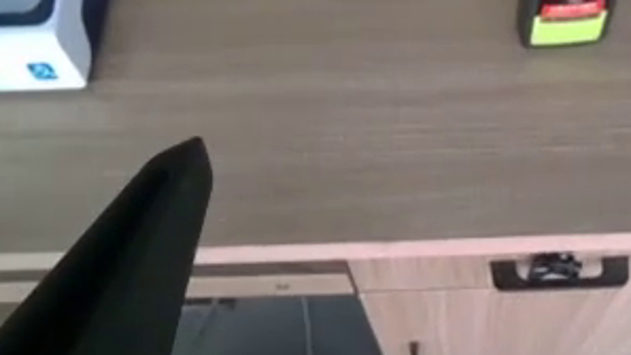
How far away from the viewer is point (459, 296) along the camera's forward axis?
0.560 m

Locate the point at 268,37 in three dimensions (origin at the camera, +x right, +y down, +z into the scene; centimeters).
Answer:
(-3.0, -9.8, 49.9)

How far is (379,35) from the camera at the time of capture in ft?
1.587

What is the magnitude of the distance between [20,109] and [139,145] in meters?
0.092

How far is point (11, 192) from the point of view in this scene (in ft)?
1.540

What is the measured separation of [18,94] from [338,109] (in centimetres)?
22.1

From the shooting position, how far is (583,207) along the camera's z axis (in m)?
0.394

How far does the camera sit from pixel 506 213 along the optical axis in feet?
1.322

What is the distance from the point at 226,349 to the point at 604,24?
2.723 feet

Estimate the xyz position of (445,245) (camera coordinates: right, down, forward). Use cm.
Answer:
(8.0, 4.1, 41.5)

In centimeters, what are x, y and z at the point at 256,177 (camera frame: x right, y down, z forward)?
(-3.4, 0.0, 44.4)

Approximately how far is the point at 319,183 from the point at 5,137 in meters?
0.215

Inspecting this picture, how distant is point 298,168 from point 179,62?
0.409ft

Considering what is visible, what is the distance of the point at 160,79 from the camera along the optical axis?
0.496 m

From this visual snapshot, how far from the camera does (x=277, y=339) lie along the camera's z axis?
3.626ft

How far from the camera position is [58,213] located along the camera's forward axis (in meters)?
0.455

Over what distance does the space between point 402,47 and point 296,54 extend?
7.3 centimetres

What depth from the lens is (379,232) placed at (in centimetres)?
41.0
